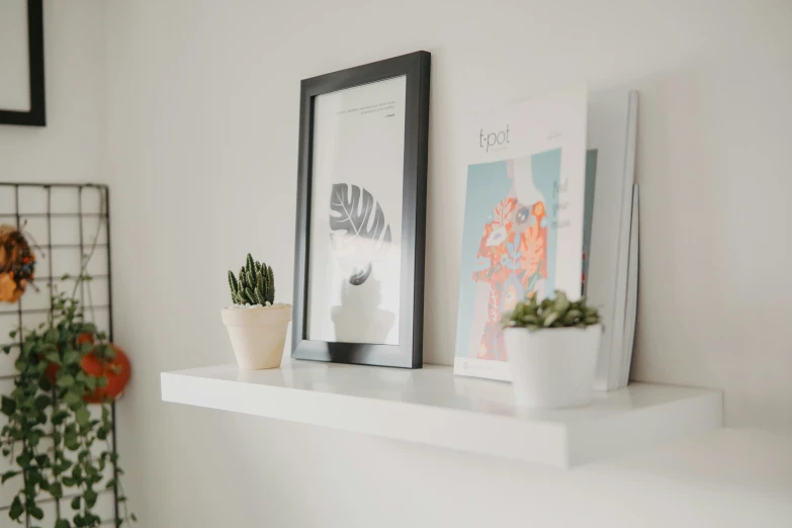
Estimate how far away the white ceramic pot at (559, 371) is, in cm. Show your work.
Endpoints: (504, 338), (601, 338)
Actual span ≈ 9.5 cm
Apparent span = 601 - 504 = 97 px
Focal length ≈ 790 px
Depth = focal length · actual span / apparent span = 790 · 9.5 / 97 = 77.4 cm
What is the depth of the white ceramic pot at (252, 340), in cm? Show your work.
Endpoints: (221, 317), (291, 317)
Actual span ≈ 10.6 cm
Apparent span = 291 - 221 = 70 px
Depth = focal length · actual span / apparent span = 790 · 10.6 / 70 = 119.6 cm
